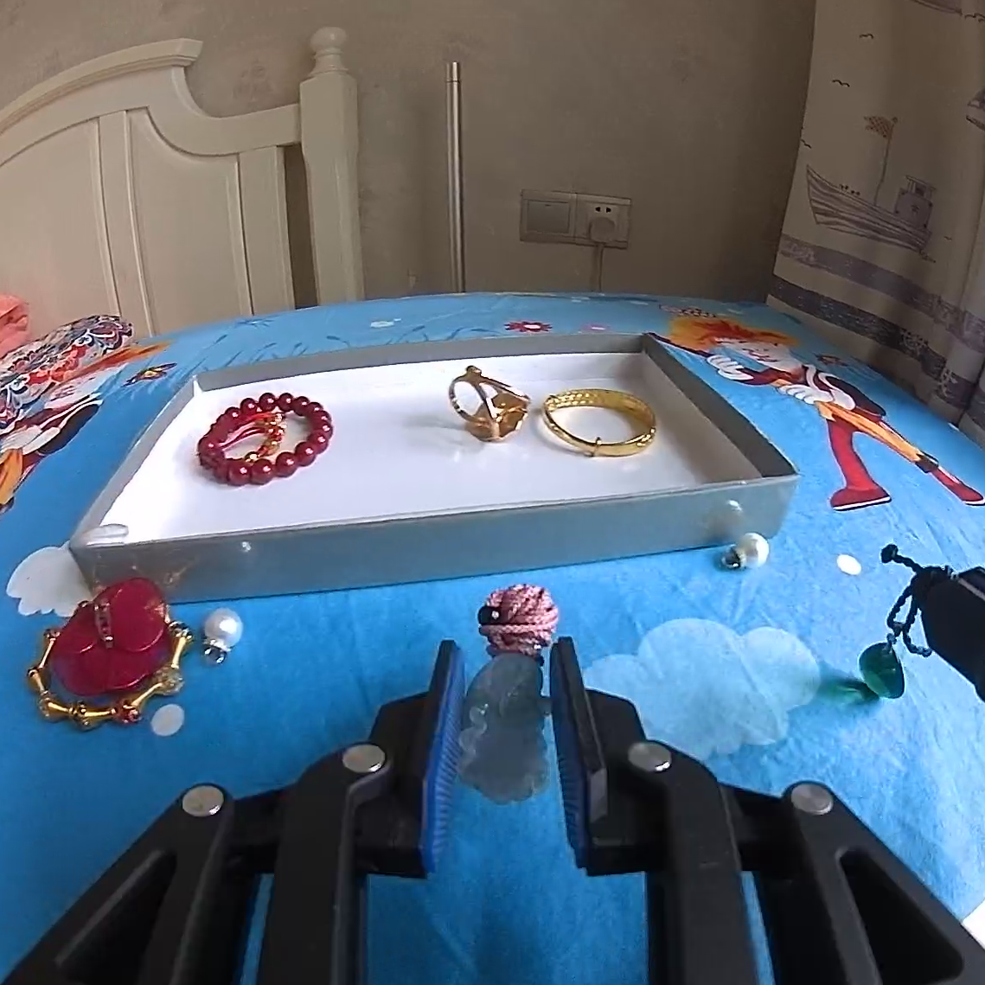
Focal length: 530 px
Not the length, the width: how wide is the pink knot?
=> 1.9 cm
